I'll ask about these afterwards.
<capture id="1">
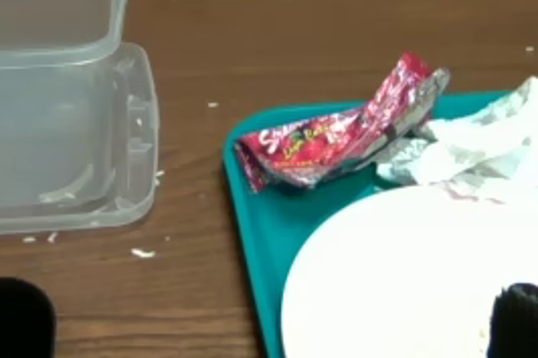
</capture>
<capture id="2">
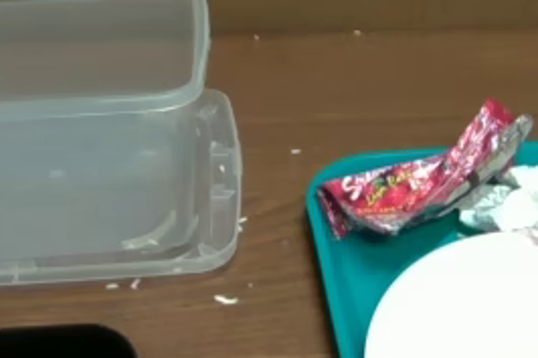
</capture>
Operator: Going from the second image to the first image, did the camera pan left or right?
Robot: right
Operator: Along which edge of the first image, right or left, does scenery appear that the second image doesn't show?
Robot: right
